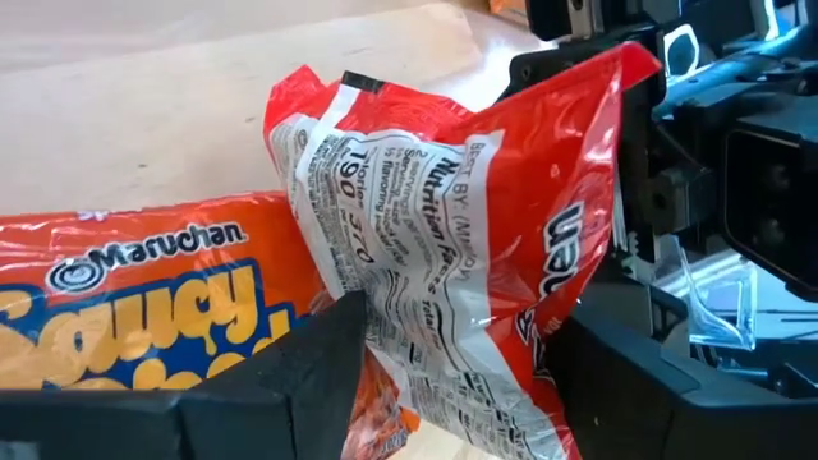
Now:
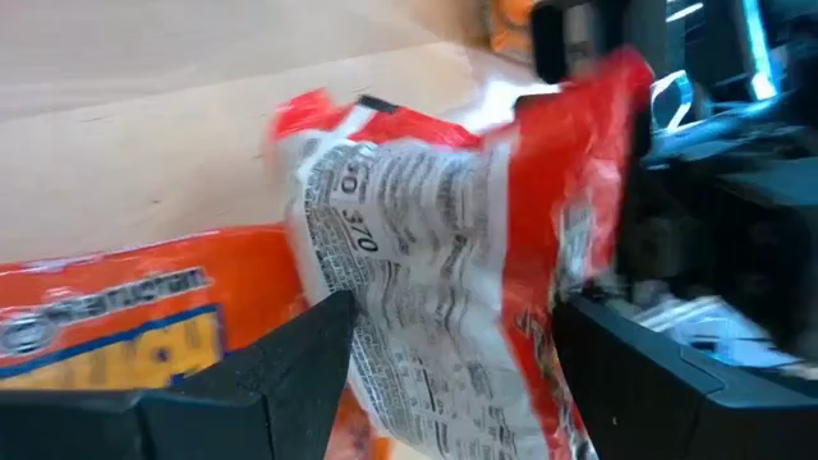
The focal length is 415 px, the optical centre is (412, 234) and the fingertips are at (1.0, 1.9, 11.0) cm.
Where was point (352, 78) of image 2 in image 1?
[346, 39]
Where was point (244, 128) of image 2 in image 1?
[233, 90]
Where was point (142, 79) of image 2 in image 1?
[129, 37]
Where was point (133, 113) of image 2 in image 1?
[122, 71]
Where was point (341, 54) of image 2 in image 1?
[334, 14]
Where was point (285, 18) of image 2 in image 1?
out of view
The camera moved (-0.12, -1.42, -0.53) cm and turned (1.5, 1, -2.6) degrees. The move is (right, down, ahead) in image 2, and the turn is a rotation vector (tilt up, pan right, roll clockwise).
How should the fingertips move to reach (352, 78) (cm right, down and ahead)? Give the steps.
Match in image 1: (346, 39)
Lens distortion: small
Corrected for the turn = (346, 39) rotated by (-1.5, -1, 2.6) degrees = (348, 49)
Parallax in y = 49 - 78 = -29 px
Pixels from centre = 49 - 234 = -185 px
Depth = (focal length * move down - pixels from centre * move ahead) / parallax = (415 * (-1.42) - (-185) * (-0.53)) / (-29) = (-589.3 - 98.05) / (-29) = -687.35 / (-29) = 23.7 cm
Right of the camera = (x - centre x) * depth / focal length = (352 - 412) * 23.7 / 415 = -3.4 cm
Down from the camera = (y - centre y) * depth / focal length = (78 - 234) * 23.7 / 415 = -8.9 cm
Offset = (right, down, depth) - fingertips = (-3.4, -8.9, 23.7) - (1.0, 1.9, 11.0) = (-4.4, -10.8, 12.7) cm
Is that point where the fingertips would close? no
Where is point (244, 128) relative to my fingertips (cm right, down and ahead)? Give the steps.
Match in image 1: (233, 90)
Lens distortion: small
Corrected for the turn = (233, 90) rotated by (-1.5, -1, 2.6) degrees = (232, 93)
Parallax in y = 93 - 128 = -35 px
Pixels from centre = 93 - 234 = -141 px
Depth = (focal length * move down - pixels from centre * move ahead) / parallax = (415 * (-1.42) - (-141) * (-0.53)) / (-35) = (-589.3 - 74.73) / (-35) = -664.03 / (-35) = 19.0 cm
Right of the camera = (x - centre x) * depth / focal length = (244 - 412) * 19.0 / 415 = -7.7 cm
Down from the camera = (y - centre y) * depth / focal length = (128 - 234) * 19.0 / 415 = -4.9 cm
Offset = (right, down, depth) - fingertips = (-7.7, -4.9, 19.0) - (1.0, 1.9, 11.0) = (-8.7, -6.8, 8.0) cm
Is that point where the fingertips would close? no
